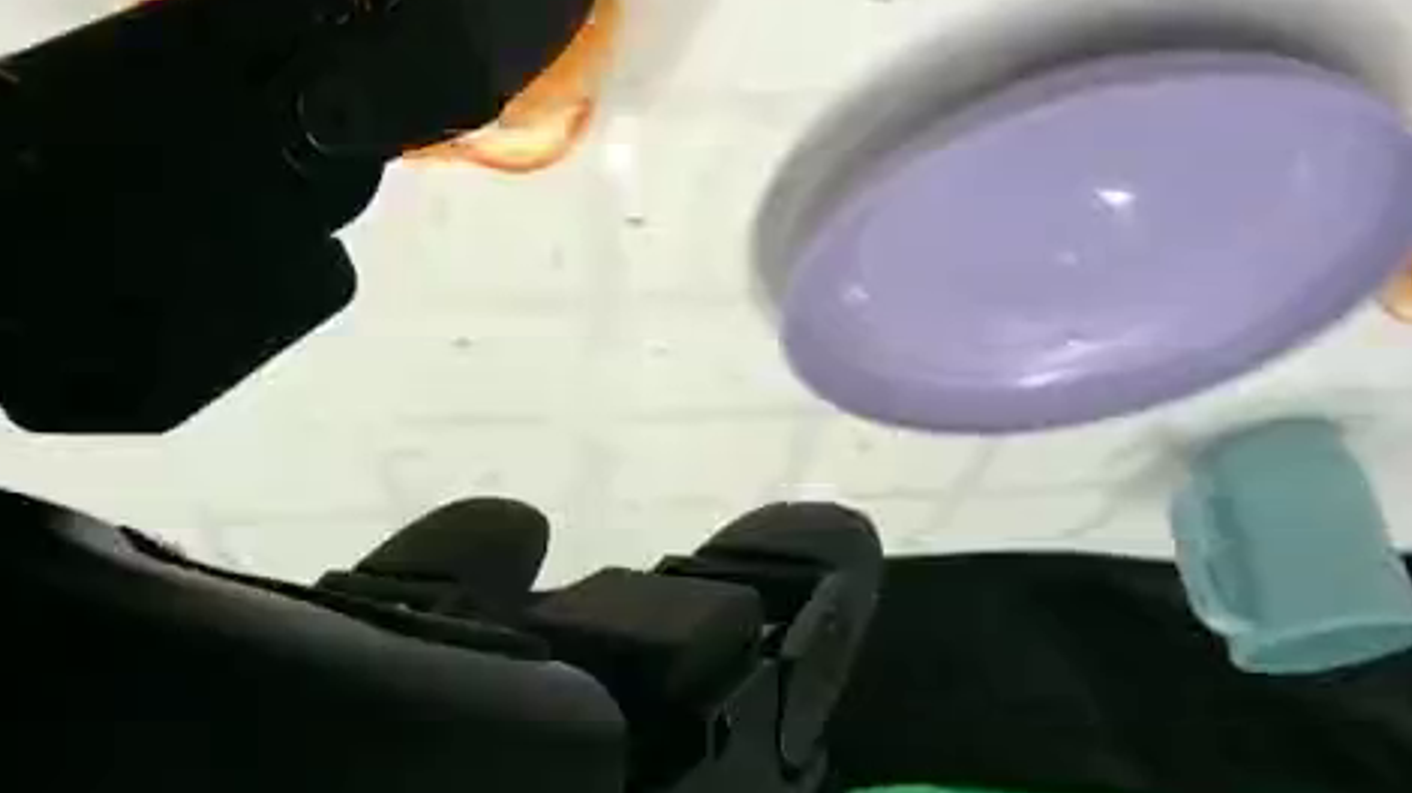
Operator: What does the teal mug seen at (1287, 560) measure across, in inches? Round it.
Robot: approximately 3 in
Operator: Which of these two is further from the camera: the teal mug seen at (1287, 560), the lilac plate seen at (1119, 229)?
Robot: the teal mug
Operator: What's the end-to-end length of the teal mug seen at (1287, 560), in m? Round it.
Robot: approximately 0.12 m
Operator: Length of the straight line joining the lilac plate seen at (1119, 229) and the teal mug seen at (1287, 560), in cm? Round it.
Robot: approximately 22 cm
